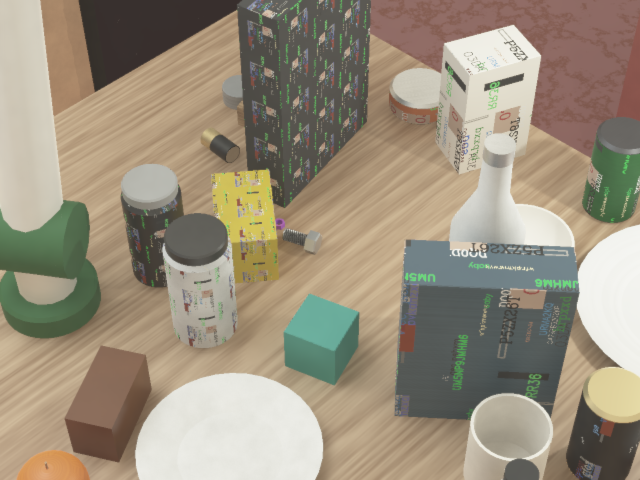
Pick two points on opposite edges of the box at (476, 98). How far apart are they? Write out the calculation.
Actual size ≈ 11.6 cm
Endpoints: (439, 95), (532, 103)
Apparent size = √((532 - 439)² + (103 - 95)²) = 93 px
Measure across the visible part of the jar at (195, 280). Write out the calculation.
Actual size ≈ 7.0 cm
Endpoints: (168, 285), (233, 275)
Apparent size = √((233 - 168)² + (285 - 275)²) = 66 px
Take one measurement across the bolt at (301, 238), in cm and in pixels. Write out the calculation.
Actual size ≈ 4.9 cm
Endpoints: (283, 232), (320, 244)
Apparent size = √((320 - 283)² + (244 - 232)²) = 39 px
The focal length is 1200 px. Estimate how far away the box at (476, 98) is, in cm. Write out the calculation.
Distance = focal length × actual size / apparent size = 1200 × 11.6 / 93 = 149.7 cm
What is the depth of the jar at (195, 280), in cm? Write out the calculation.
Distance = focal length × actual size / apparent size = 1200 × 7.0 / 66 = 127.3 cm
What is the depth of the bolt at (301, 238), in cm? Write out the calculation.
Distance = focal length × actual size / apparent size = 1200 × 4.9 / 39 = 150.8 cm
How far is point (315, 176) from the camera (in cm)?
153.9
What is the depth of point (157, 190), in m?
1.314
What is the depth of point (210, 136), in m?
1.556
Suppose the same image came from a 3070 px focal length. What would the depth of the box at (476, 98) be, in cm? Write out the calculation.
Distance = focal length × actual size / apparent size = 3070 × 11.6 / 93 = 382.9 cm
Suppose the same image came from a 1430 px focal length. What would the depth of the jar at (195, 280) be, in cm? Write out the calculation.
Distance = focal length × actual size / apparent size = 1430 × 7.0 / 66 = 151.7 cm
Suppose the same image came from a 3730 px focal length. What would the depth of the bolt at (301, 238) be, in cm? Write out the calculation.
Distance = focal length × actual size / apparent size = 3730 × 4.9 / 39 = 468.6 cm
